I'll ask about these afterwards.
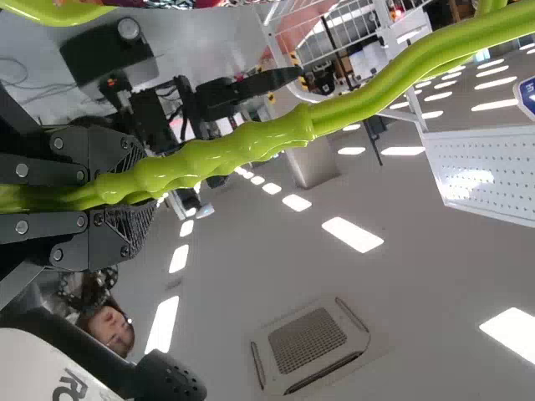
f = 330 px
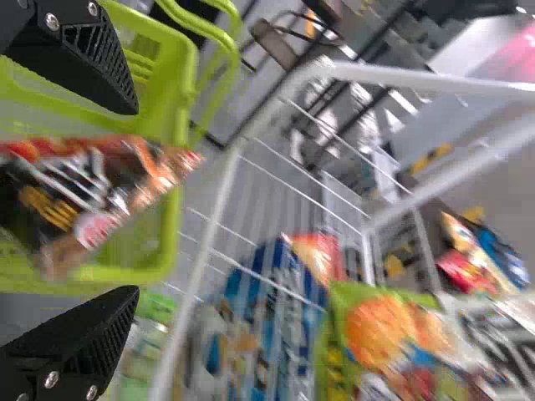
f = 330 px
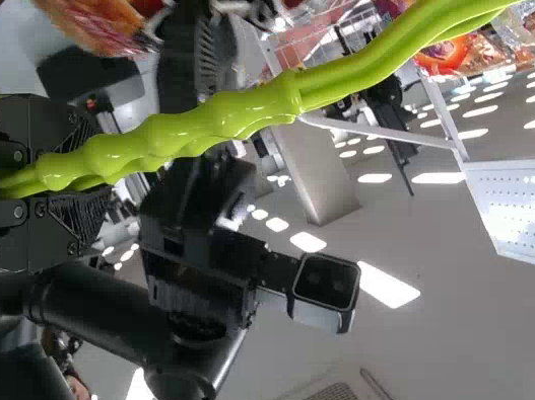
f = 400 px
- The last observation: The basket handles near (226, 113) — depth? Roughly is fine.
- 12 cm
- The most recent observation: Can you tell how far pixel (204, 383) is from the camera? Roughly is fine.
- 34 cm
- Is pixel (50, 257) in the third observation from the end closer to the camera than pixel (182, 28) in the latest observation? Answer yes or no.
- yes
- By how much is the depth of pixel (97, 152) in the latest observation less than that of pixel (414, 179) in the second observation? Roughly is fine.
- 131 cm
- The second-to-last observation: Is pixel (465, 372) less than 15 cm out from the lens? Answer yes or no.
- no
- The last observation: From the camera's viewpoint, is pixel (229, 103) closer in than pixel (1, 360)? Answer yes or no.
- yes
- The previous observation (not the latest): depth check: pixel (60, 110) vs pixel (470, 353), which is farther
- pixel (60, 110)
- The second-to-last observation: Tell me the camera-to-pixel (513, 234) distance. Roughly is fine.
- 161 cm
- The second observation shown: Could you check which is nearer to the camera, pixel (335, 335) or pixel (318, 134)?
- pixel (335, 335)
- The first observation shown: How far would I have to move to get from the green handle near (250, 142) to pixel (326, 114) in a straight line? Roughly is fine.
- 3 cm
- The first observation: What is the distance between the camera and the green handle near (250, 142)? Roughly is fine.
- 12 cm
